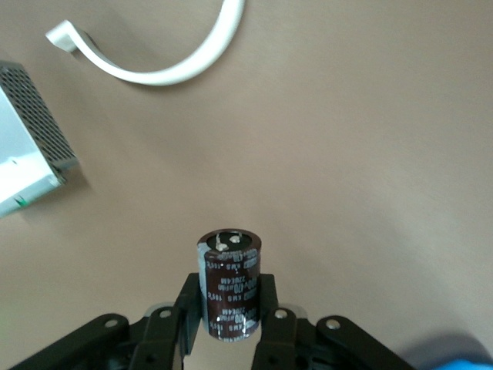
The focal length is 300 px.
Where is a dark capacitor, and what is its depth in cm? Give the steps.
Location: (229, 282)
Edges: (229, 229), (229, 341)
Span in the image = 341 - 229 = 112 px
Physical span ~ 5.3 cm
Depth = focal length * physical span / span in the image = 300 * 5.3 / 112 = 14.2 cm
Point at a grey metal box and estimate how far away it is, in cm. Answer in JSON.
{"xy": [28, 146], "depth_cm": 26.9}
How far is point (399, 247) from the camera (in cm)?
28.6
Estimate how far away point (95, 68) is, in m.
0.280
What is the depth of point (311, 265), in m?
0.303
